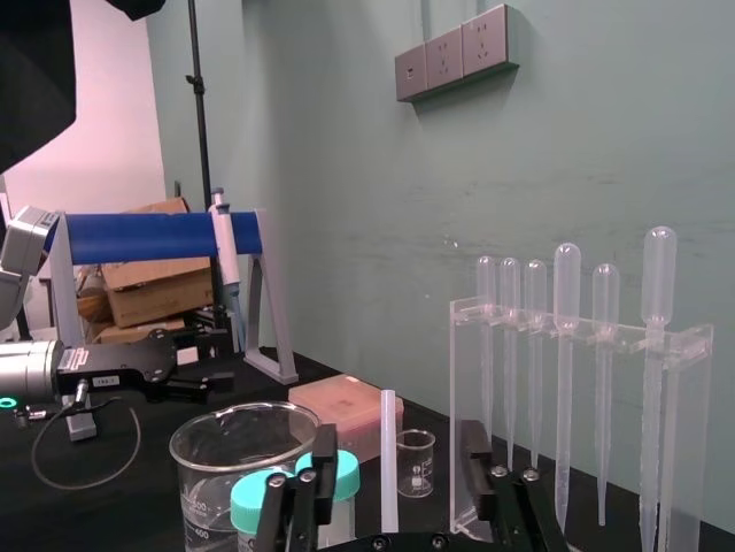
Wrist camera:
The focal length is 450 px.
Query: What's the distance from my viewpoint to the surface at (404, 16)?
Result: 90.5cm
Query: What's the distance from my viewpoint to the surface at (162, 306)?
Result: 180.1cm
Query: What's the distance from my viewpoint to the surface at (366, 305)?
Result: 112.5cm
Query: What's the distance from my viewpoint to the surface at (242, 206)?
Result: 165.7cm
Query: What's the distance from my viewpoint to the surface at (364, 305)?
Result: 113.4cm
Query: What's the distance from my viewpoint to the surface at (242, 83)?
Result: 152.9cm
Query: The surface at (364, 305) to the surface at (242, 83), how far?
Result: 93.3cm
Query: What is the Euclidean distance between the surface at (287, 360) and the surface at (162, 306)?
Result: 129.9cm
